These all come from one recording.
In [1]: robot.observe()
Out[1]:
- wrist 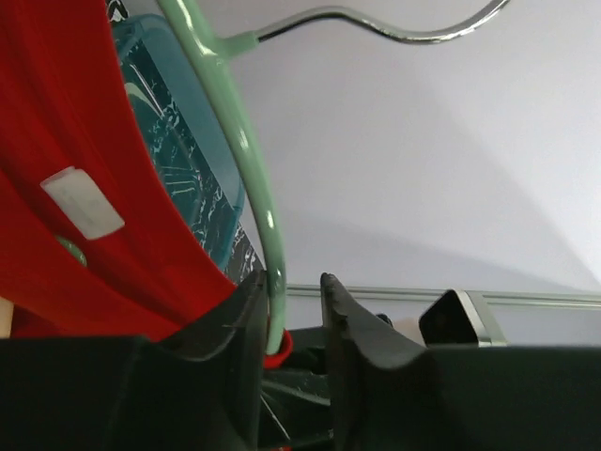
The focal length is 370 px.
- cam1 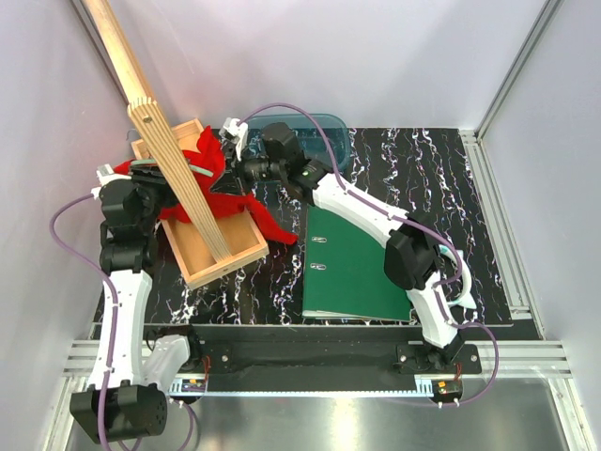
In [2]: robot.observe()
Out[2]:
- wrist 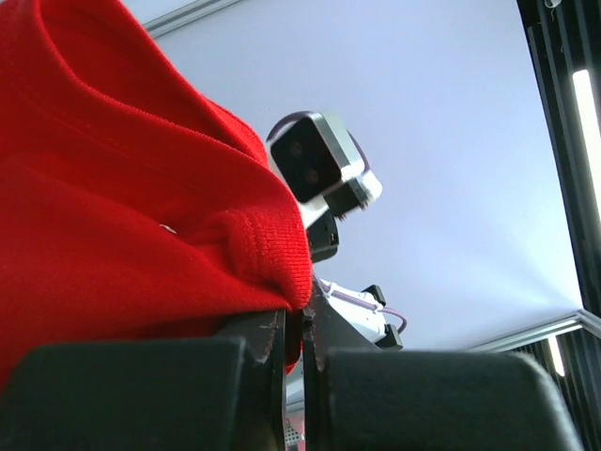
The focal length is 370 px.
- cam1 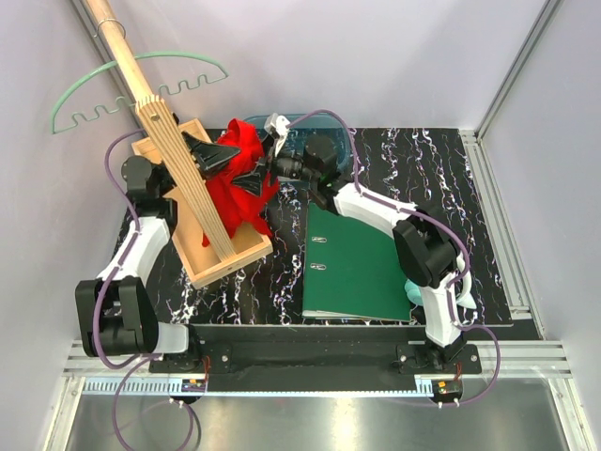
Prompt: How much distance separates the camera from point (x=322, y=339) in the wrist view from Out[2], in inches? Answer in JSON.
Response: {"estimate_in": 3.1}

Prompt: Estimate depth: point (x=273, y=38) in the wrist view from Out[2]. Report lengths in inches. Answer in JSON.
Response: {"estimate_in": 32.7}

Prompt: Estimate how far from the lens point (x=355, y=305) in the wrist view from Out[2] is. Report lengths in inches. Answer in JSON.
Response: {"estimate_in": 17.9}

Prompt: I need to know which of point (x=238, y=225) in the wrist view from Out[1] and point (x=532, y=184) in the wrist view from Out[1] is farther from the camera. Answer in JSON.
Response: {"estimate": "point (x=238, y=225) in the wrist view from Out[1]"}

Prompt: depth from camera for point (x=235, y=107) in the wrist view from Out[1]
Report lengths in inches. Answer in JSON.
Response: {"estimate_in": 3.8}

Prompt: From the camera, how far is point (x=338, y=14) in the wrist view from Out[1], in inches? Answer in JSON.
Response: {"estimate_in": 18.8}

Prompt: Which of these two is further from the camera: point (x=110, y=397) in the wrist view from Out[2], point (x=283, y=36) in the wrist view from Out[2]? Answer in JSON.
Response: {"estimate": "point (x=283, y=36) in the wrist view from Out[2]"}

